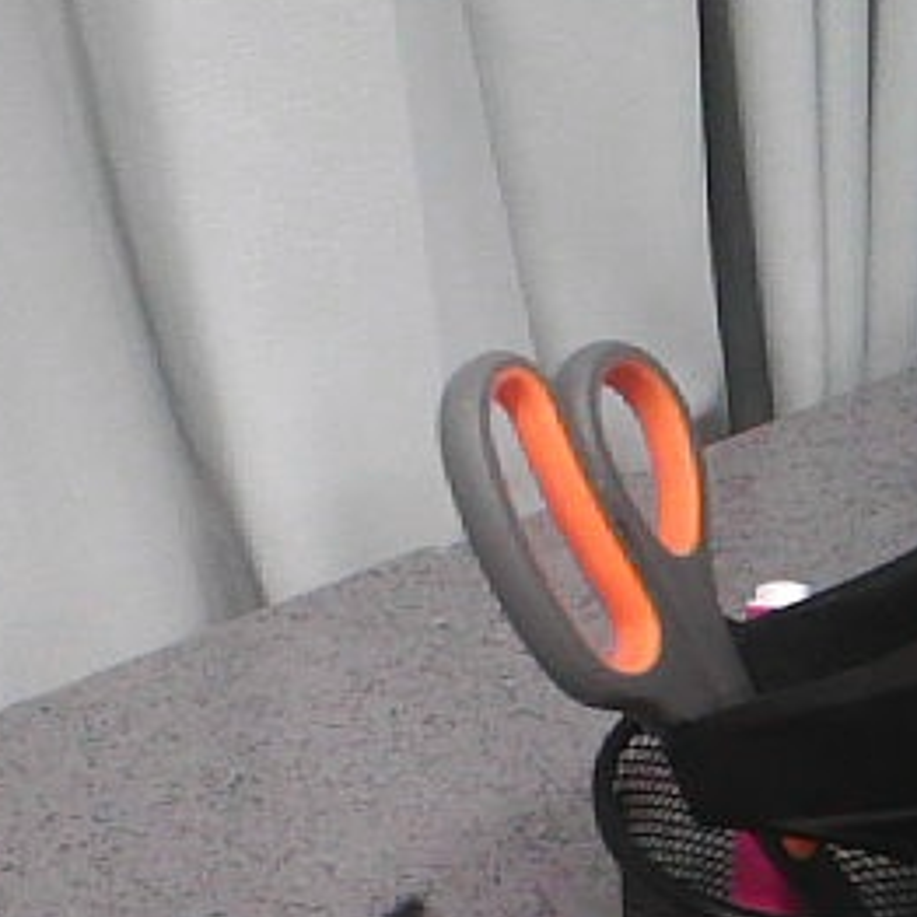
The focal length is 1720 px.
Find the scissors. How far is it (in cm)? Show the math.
Pixel: (670, 666)
Opposite edges: (553, 382), (636, 714)
Size in pixels = √((636 - 553)² + (714 - 382)²) = 342 px
Real size ≈ 6.4 cm
Distance from the camera = focal length · real size / size in pixels = 1720 · 6.4 / 342 = 32.2 cm
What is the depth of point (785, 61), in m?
0.635
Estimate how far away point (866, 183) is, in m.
0.684
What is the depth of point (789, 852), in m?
0.336
